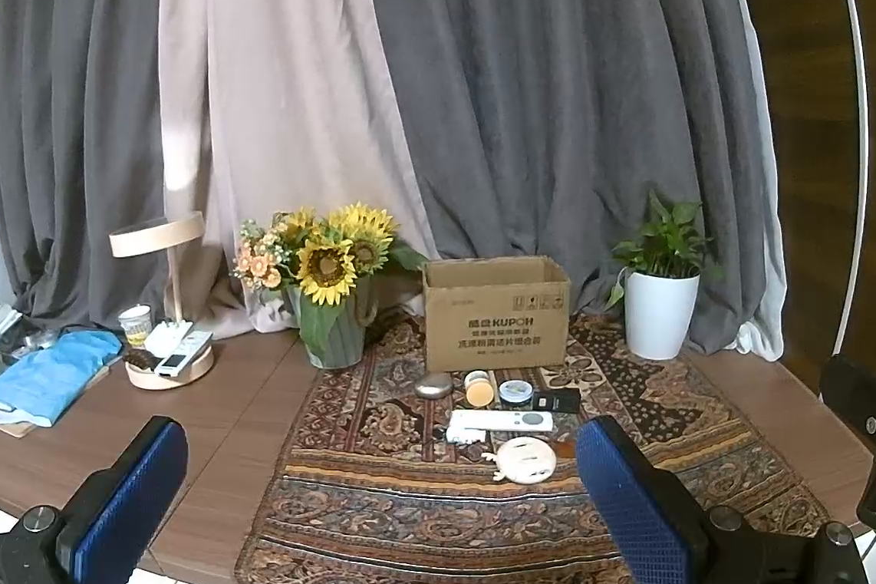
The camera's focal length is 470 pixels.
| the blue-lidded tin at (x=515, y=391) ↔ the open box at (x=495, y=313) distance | 129 mm |
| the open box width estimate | 233 mm |
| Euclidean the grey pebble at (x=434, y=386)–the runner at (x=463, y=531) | 274 mm |
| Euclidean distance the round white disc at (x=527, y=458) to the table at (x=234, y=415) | 436 mm |
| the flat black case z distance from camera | 617 mm |
